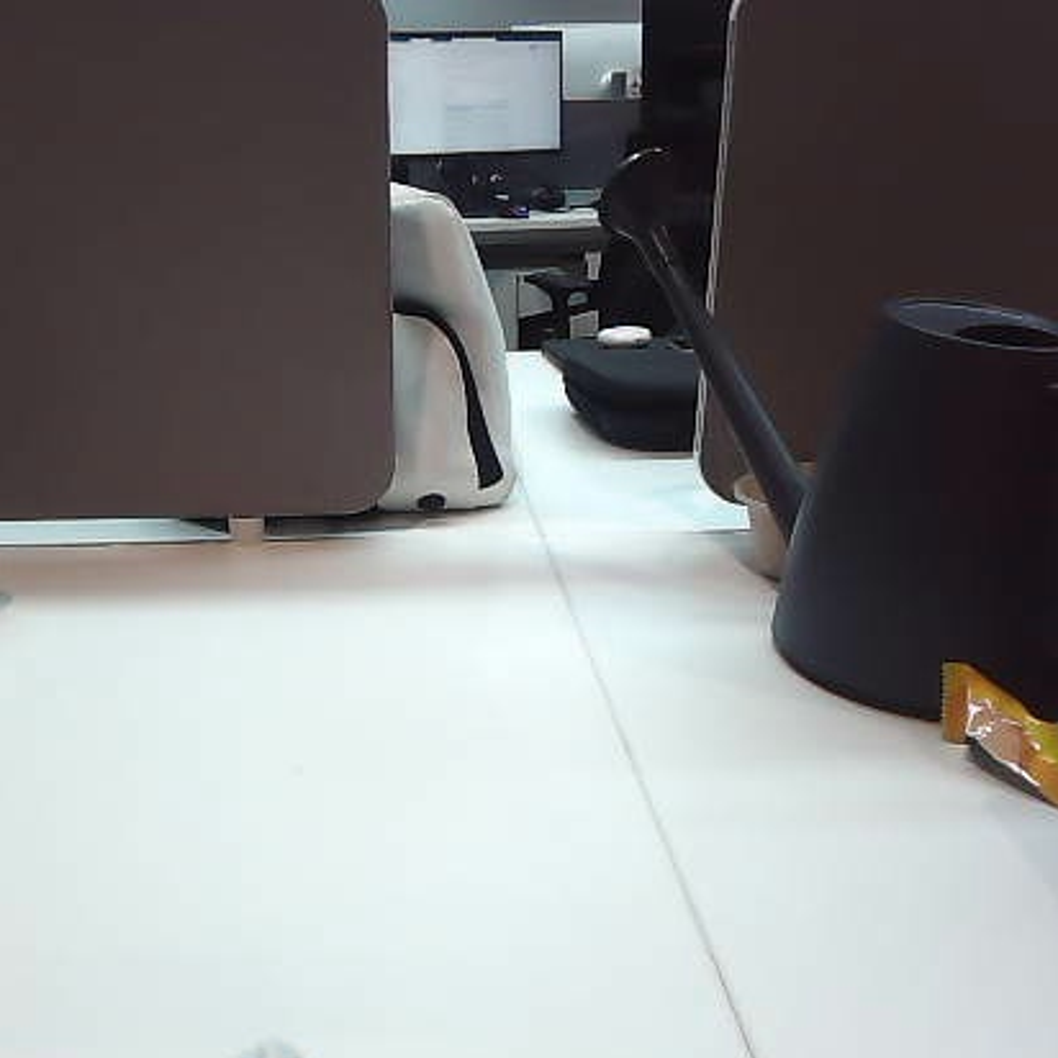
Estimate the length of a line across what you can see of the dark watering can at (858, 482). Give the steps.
Physical span ≈ 17.9 cm
Opposite edges: (784, 656), (937, 302)
Span in pixels = √((937 − 784)² + (656 − 302)²) = 386 px
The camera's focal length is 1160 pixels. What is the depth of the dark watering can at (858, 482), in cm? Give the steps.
Depth = focal length × physical span / span in pixels = 1160 × 17.9 / 386 = 53.8 cm
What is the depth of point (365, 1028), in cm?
35.4
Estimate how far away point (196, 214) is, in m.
0.692
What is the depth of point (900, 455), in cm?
51.7
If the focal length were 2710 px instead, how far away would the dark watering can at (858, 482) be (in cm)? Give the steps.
Depth = focal length × physical span / span in pixels = 2710 × 17.9 / 386 = 125.7 cm
